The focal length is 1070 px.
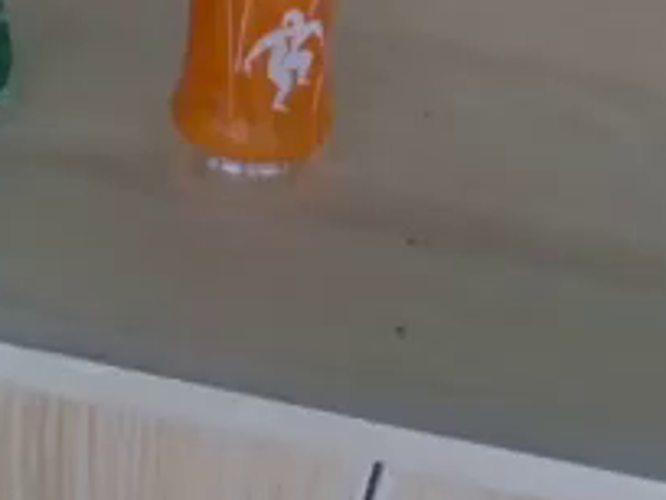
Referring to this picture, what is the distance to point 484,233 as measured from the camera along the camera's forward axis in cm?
46.7

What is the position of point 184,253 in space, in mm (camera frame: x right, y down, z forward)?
(-60, 2, 425)

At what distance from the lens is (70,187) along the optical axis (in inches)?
17.51

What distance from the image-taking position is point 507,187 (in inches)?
19.52

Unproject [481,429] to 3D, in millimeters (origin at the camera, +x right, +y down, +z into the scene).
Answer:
(51, 64, 380)

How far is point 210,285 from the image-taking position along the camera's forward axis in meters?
0.415

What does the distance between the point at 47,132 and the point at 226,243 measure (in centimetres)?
10.3

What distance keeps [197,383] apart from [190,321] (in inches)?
1.18

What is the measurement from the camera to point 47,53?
0.517 metres

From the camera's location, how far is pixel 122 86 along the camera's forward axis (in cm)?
50.7

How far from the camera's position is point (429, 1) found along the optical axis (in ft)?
2.006

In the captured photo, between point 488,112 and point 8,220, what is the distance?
243 millimetres

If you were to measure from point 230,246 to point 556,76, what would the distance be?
0.230 meters

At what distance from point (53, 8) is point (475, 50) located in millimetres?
222

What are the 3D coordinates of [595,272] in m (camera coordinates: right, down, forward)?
(0.109, 0.010, 0.460)

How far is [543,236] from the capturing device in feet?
1.550

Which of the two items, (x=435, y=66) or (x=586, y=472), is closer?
(x=586, y=472)

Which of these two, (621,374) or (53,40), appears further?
(53,40)

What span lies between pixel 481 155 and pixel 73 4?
8.89 inches

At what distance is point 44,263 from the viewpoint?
0.409 m

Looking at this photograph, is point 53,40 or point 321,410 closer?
point 321,410
